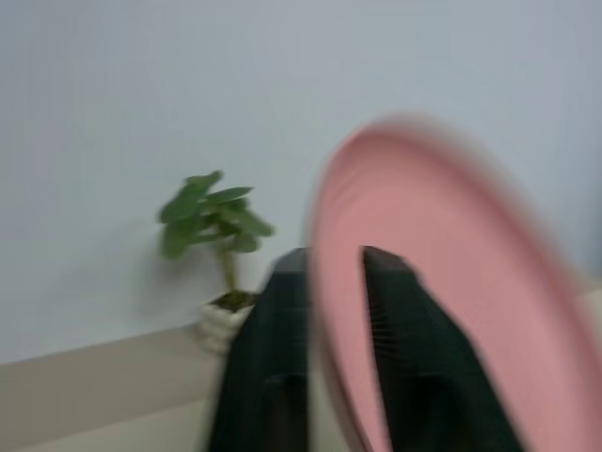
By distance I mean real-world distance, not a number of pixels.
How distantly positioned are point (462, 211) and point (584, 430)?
11.4 cm

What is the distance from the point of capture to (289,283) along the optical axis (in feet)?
0.26

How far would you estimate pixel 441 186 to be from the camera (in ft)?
0.62

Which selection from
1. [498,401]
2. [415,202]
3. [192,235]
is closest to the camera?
[498,401]

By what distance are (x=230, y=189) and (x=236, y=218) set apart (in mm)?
55

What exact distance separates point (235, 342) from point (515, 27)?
3.091ft

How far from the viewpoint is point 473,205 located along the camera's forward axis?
0.651 ft

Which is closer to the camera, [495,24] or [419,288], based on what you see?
[419,288]

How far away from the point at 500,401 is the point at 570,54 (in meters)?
1.04

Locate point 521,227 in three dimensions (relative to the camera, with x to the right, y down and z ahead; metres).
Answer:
(0.124, 0.001, 0.208)

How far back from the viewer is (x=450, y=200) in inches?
7.56

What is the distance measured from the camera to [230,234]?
549 millimetres

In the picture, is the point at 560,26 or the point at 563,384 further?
the point at 560,26

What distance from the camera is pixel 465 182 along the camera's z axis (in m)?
0.20

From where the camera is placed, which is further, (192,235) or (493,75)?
(493,75)

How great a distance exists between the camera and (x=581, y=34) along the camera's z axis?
822mm

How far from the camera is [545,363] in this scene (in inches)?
7.31

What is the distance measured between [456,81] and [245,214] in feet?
1.74

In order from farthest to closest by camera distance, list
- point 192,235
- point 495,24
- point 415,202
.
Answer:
point 495,24 > point 192,235 > point 415,202

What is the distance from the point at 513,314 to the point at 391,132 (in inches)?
4.58

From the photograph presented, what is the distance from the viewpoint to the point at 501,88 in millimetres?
785

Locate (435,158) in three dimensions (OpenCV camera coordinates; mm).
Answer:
(68, -34, 187)

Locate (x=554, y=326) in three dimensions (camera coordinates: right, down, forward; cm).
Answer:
(13.4, 5.3, 19.4)
